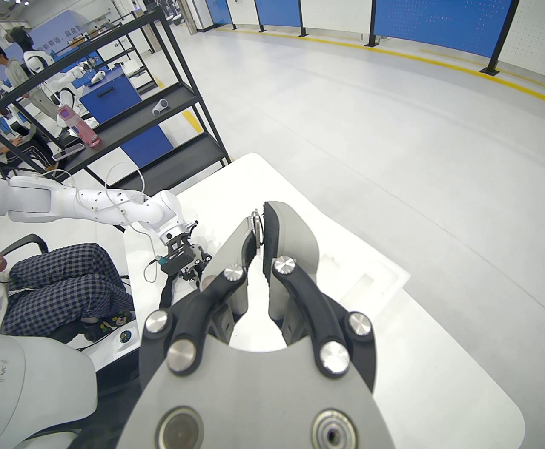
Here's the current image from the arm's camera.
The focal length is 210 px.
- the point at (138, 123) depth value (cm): 99
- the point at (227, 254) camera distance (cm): 10
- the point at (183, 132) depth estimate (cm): 213
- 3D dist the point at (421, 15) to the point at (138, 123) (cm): 294
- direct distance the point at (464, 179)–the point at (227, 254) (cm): 166
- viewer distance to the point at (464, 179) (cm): 117
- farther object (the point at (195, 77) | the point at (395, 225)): point at (195, 77)
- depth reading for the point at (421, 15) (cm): 187
